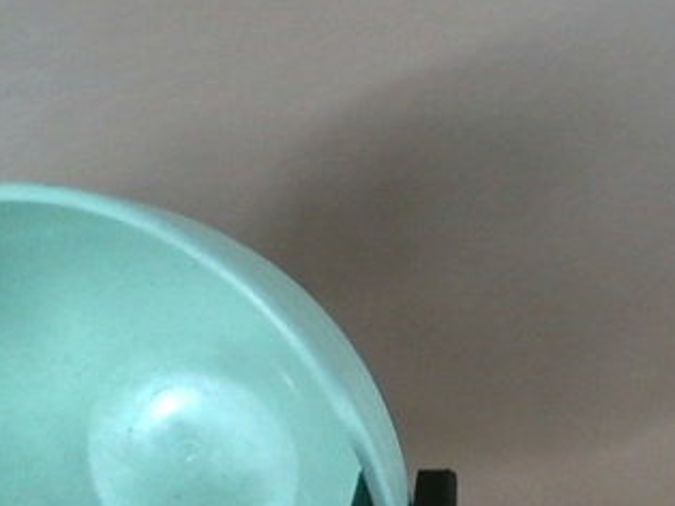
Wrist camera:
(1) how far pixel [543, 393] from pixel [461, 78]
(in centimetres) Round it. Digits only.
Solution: 11
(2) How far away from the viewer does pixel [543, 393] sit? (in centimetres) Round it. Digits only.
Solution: 27
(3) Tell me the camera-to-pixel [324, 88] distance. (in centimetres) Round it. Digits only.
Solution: 25
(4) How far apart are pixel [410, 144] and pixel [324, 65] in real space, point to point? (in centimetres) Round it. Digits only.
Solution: 3
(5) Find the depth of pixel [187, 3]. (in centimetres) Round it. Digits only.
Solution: 25
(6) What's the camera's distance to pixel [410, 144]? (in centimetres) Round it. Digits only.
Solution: 25
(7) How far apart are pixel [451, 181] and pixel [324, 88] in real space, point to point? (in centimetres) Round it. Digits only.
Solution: 5
